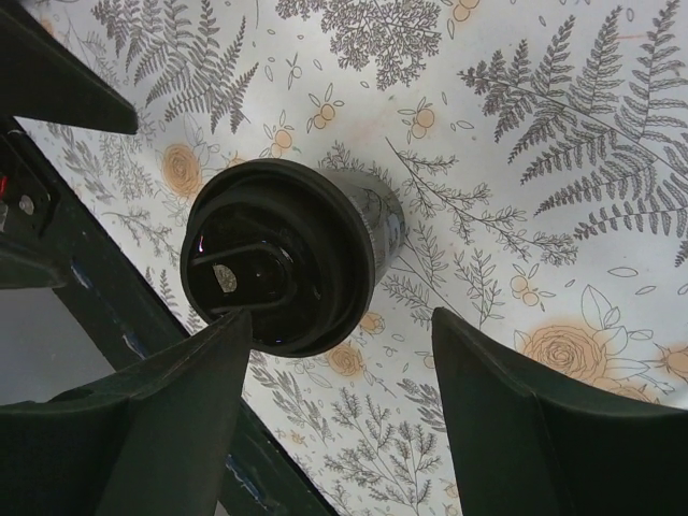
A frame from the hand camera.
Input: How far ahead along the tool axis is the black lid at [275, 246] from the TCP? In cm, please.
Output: Around 3.0 cm forward.
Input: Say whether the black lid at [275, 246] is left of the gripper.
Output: Yep
